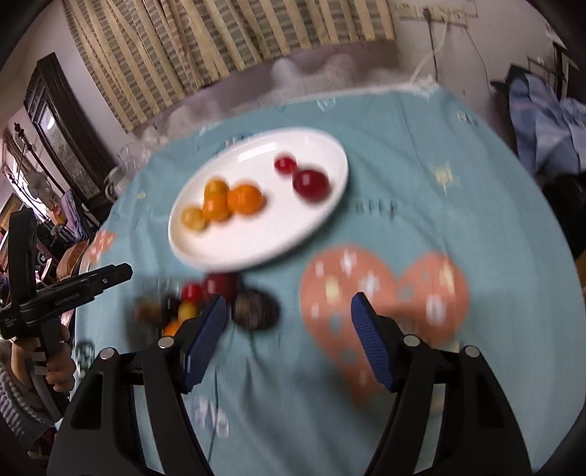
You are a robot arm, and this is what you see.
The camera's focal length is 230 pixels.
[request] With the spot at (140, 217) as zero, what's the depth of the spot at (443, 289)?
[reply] -245 mm
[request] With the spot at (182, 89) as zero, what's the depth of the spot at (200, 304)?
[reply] -533 mm
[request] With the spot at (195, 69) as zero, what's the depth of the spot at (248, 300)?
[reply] -450 mm
